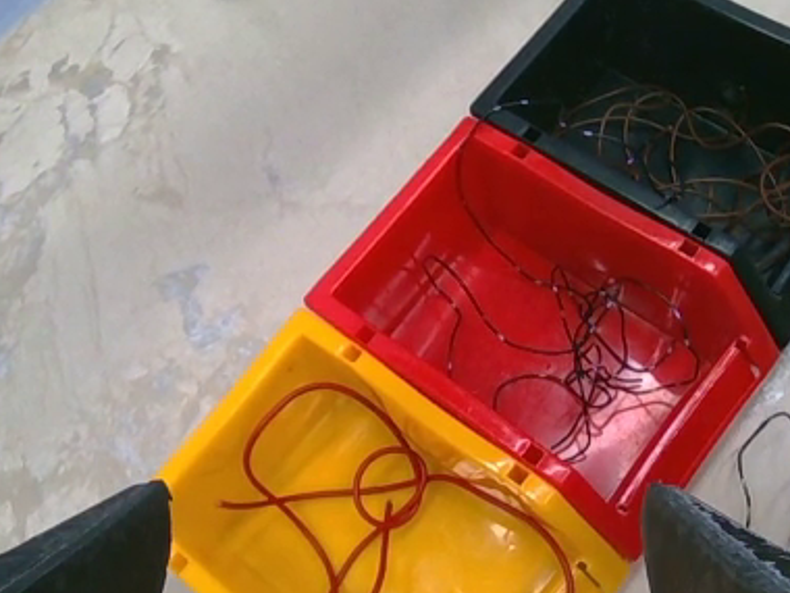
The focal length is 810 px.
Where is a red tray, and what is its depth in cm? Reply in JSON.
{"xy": [491, 225], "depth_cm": 42.0}
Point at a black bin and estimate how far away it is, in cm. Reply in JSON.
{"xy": [722, 92], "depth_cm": 42.0}
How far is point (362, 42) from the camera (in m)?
0.503
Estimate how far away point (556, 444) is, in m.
0.391
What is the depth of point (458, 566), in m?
0.383
